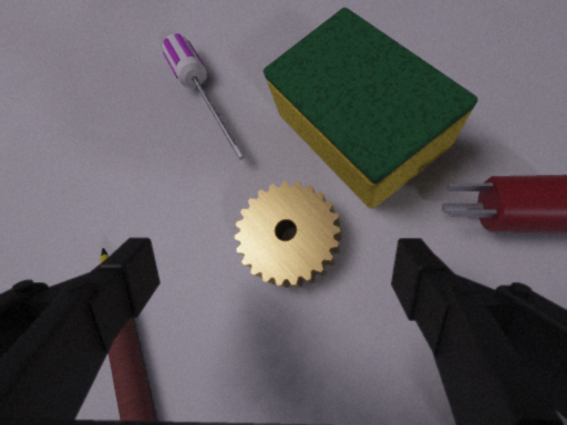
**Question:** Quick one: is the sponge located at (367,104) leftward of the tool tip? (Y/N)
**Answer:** N

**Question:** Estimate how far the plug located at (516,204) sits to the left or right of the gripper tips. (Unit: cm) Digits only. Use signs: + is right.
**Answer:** +10.0

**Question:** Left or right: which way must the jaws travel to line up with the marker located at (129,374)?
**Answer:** left

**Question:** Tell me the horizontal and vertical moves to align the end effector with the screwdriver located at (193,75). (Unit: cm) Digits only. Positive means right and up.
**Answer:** -6.4, +6.9

